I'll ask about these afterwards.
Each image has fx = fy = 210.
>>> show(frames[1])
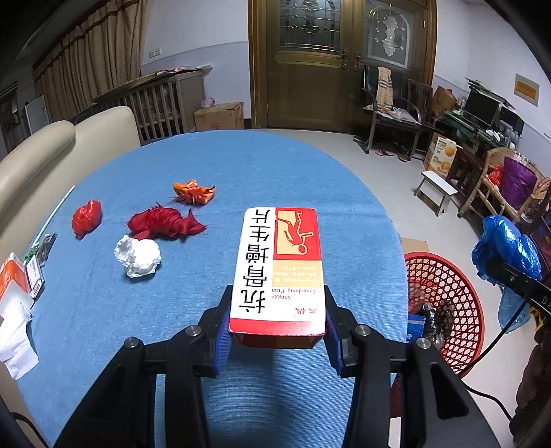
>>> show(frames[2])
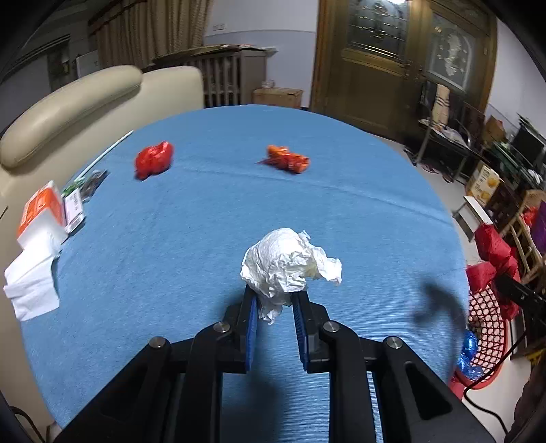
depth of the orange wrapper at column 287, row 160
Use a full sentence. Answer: Measured from the camera, the orange wrapper at column 287, row 160 is 31.8 cm away.
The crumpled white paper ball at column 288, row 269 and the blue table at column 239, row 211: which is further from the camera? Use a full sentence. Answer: Between the crumpled white paper ball at column 288, row 269 and the blue table at column 239, row 211, the more distant from the lens is the blue table.
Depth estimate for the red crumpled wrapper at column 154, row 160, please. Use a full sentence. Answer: The z-distance from the camera to the red crumpled wrapper at column 154, row 160 is 29.7 cm.
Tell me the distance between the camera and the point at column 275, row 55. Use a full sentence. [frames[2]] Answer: The point at column 275, row 55 lies at roughly 177.5 cm from the camera.
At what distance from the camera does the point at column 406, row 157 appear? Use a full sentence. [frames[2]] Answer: The camera sees the point at column 406, row 157 at a depth of 182.2 cm.
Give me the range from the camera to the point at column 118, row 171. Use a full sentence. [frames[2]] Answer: The camera is separated from the point at column 118, row 171 by 34.1 cm.
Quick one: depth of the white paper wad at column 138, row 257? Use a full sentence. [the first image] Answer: Looking through the camera, the white paper wad at column 138, row 257 is about 21.6 cm away.
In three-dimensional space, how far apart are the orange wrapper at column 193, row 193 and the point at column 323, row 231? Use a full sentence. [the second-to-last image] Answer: The distance from the orange wrapper at column 193, row 193 to the point at column 323, row 231 is 21.2 cm.
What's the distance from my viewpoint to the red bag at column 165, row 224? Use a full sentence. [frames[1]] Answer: Relative to the camera, the red bag at column 165, row 224 sits at a depth of 26.6 cm.
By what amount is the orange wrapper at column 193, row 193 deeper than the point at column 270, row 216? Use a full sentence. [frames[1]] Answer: Along the optical axis, the orange wrapper at column 193, row 193 lies beyond the point at column 270, row 216 by 19.2 cm.
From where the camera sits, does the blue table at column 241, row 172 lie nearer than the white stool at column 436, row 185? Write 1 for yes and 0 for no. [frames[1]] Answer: 1
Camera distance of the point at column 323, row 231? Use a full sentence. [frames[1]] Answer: The range from the camera to the point at column 323, row 231 is 29.0 cm.
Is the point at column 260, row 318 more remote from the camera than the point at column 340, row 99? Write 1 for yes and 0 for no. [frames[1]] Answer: 0
